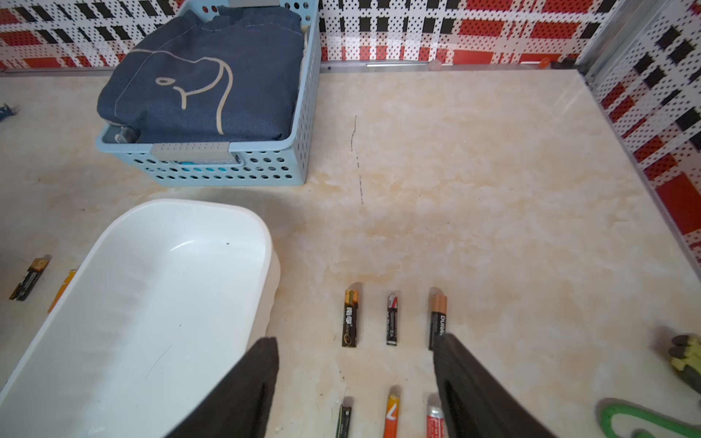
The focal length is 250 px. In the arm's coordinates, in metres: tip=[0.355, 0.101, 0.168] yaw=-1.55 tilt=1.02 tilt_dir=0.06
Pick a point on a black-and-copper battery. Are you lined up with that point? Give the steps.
Black-and-copper battery: at (349, 339)
Spot straight below the gripper: (362, 369)
Gap right in the image ≈ -0.012 m
Gap up in the image ≈ 0.021 m
Image right, in the arm's axes = (cos(yaw), sin(yaw)) = (cos(-1.55), sin(-1.55)) = (0.021, -1.000)
Image up, in the arm's axes = (-sin(yaw), cos(yaw)) = (1.000, 0.021)
Move = gap right × image right + gap up × image up = -0.012 × (0.021, -1.000) + 0.021 × (1.000, 0.021) = (0.021, 0.012) m
New position = tip + move = (0.355, 0.101) + (0.021, 0.012) = (0.376, 0.113) m
Length of the move = √(0.021² + 0.012²) = 0.024 m
Lined up (within 0.02 m)? 0.024 ≥ 0.02, so no
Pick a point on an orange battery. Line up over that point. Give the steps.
Orange battery: at (393, 400)
Spot straight below the gripper: (362, 369)
Gap right in the image ≈ 0.027 m
Gap up in the image ≈ -0.022 m
Image right, in the arm's axes = (cos(yaw), sin(yaw)) = (cos(-1.55), sin(-1.55)) = (0.021, -1.000)
Image up, in the arm's axes = (-sin(yaw), cos(yaw)) = (1.000, 0.021)
Move = gap right × image right + gap up × image up = 0.027 × (0.021, -1.000) + (-0.022) × (1.000, 0.021) = (-0.021, -0.027) m
New position = tip + move = (0.355, 0.101) + (-0.021, -0.027) = (0.334, 0.074) m
Length of the move = √((-0.021)² + (-0.027)²) = 0.034 m
Lined up already (within 0.02 m)? 0.034 ≥ 0.02, so no
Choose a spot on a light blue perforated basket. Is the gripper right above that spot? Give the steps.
Light blue perforated basket: at (264, 163)
Spot straight below the gripper: (362, 369)
Gap right in the image ≈ -0.108 m
Gap up in the image ≈ 0.184 m
Image right, in the arm's axes = (cos(yaw), sin(yaw)) = (cos(-1.55), sin(-1.55)) = (0.021, -1.000)
Image up, in the arm's axes = (-sin(yaw), cos(yaw)) = (1.000, 0.021)
Move = gap right × image right + gap up × image up = -0.108 × (0.021, -1.000) + 0.184 × (1.000, 0.021) = (0.182, 0.112) m
New position = tip + move = (0.355, 0.101) + (0.182, 0.112) = (0.537, 0.213) m
Length of the move = √(0.182² + 0.112²) = 0.214 m
Lined up (within 0.02 m)? 0.214 ≥ 0.02, so no
